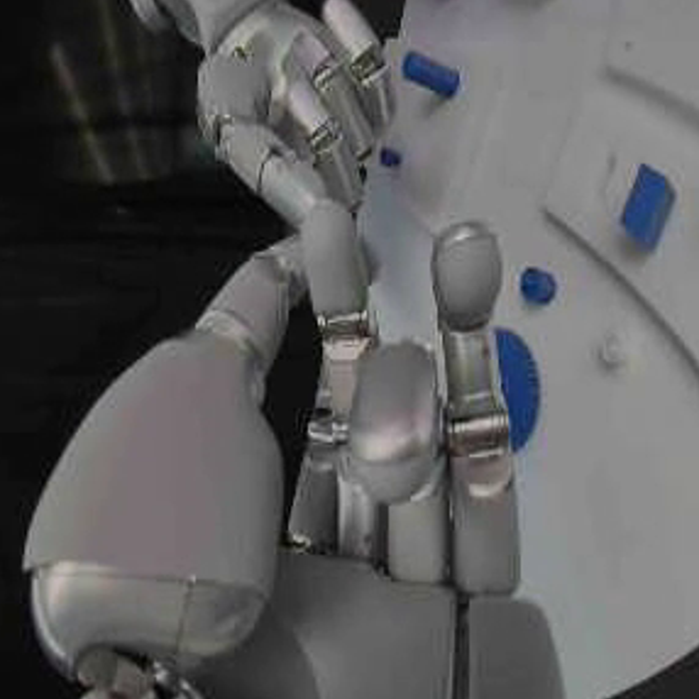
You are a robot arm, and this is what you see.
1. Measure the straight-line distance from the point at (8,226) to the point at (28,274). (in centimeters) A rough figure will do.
~33 centimeters.
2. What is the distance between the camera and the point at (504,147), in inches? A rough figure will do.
~7 inches.
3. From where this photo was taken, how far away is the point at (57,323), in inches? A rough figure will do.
~30 inches.
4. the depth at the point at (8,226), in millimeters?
~873 millimeters.
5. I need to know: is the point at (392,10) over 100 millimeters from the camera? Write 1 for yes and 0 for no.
1
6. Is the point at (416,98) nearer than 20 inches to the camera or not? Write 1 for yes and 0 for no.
1
